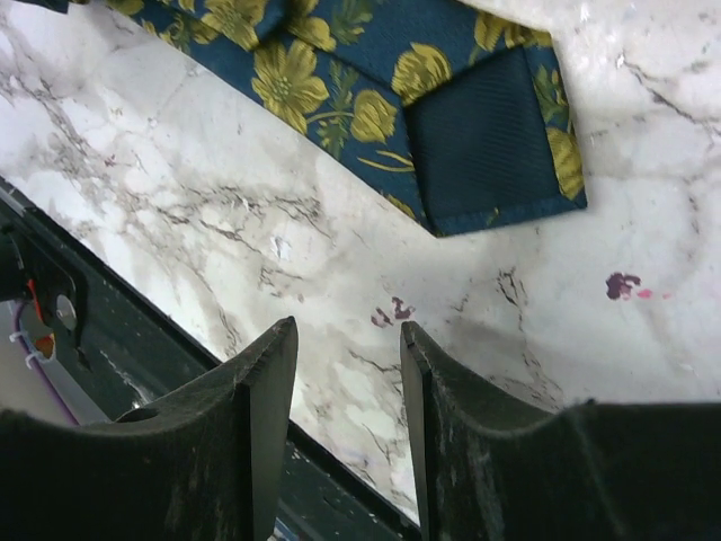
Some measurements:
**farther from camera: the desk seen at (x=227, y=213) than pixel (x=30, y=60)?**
nope

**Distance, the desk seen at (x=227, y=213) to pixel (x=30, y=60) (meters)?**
0.221

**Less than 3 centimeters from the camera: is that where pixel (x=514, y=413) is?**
nope

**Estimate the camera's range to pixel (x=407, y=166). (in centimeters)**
15.4

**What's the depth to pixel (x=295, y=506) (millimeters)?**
248

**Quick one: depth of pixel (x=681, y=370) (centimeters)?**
12.8

